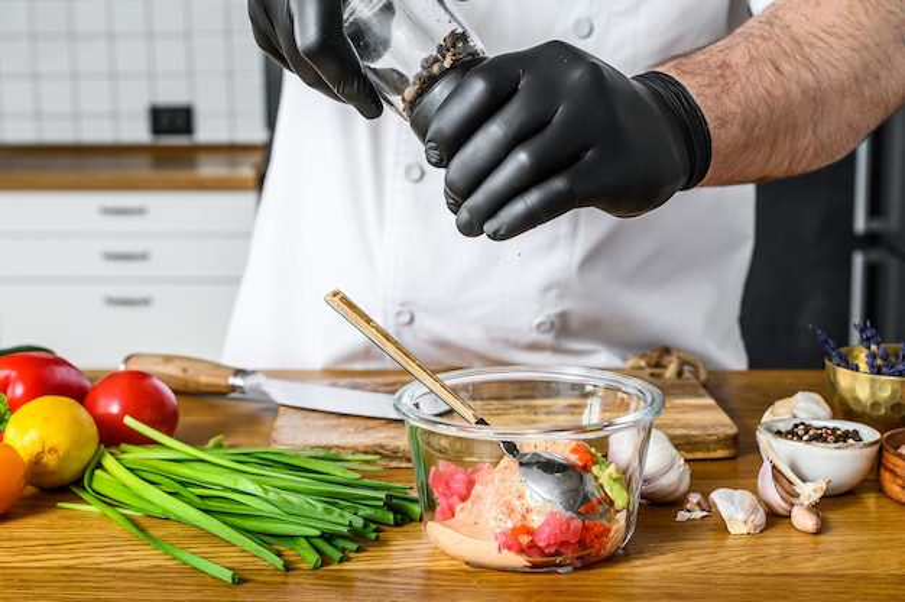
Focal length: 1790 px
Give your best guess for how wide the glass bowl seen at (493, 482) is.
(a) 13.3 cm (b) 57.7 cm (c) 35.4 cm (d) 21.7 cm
a
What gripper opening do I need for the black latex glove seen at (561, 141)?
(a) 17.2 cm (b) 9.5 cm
b
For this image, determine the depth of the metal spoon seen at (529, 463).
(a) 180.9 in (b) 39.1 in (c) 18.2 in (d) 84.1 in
b
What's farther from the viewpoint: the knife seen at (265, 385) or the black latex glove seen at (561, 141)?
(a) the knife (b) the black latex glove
a
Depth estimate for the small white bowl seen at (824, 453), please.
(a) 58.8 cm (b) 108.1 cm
b
